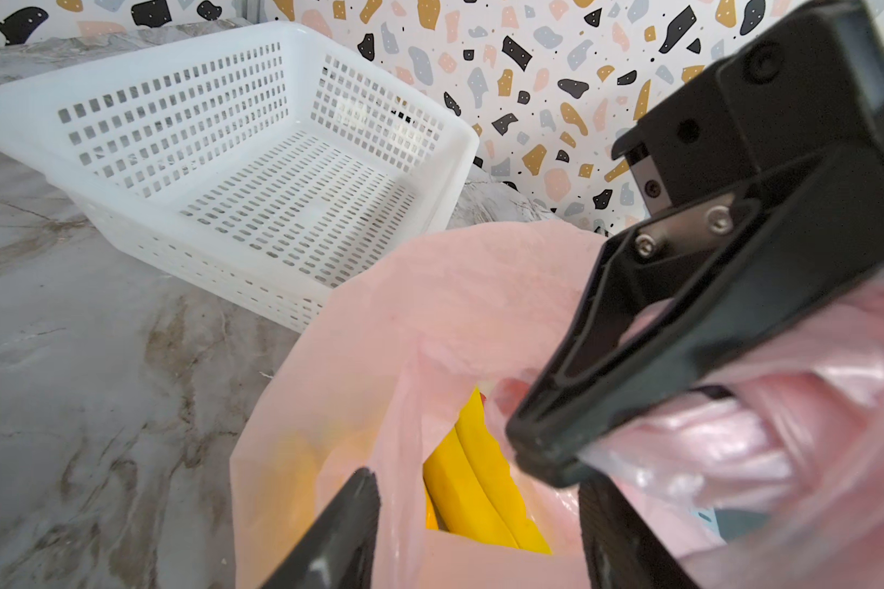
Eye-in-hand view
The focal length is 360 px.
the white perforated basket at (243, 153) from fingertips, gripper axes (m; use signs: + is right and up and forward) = -0.26, 0.02, 0.35
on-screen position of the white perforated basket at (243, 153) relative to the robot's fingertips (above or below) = above
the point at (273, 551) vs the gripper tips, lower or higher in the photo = lower
